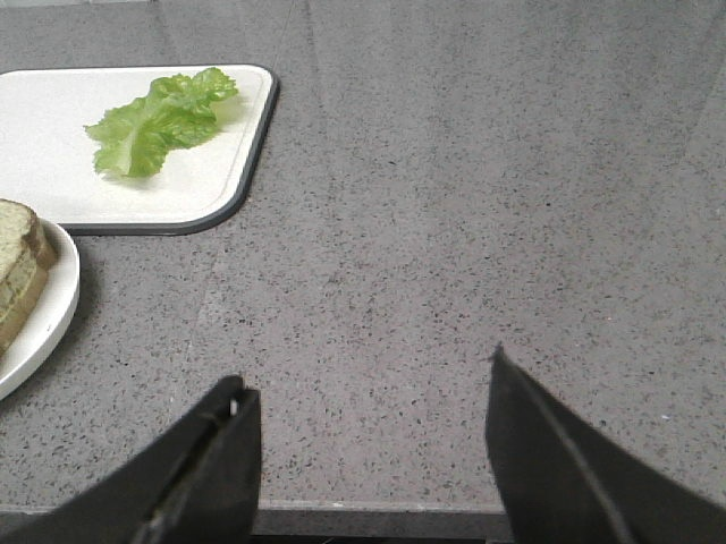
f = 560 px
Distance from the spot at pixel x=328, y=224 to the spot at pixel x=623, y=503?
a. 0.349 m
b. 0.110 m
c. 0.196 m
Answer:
a. 0.349 m
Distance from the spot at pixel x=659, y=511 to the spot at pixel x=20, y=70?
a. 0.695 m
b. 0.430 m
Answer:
a. 0.695 m
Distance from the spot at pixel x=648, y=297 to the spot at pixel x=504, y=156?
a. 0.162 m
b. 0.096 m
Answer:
a. 0.162 m
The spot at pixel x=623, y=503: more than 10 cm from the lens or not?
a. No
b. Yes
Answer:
a. No
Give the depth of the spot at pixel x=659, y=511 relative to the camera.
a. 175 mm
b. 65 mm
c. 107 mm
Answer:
b. 65 mm
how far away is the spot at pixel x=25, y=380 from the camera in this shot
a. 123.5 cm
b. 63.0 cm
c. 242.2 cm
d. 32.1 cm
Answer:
d. 32.1 cm
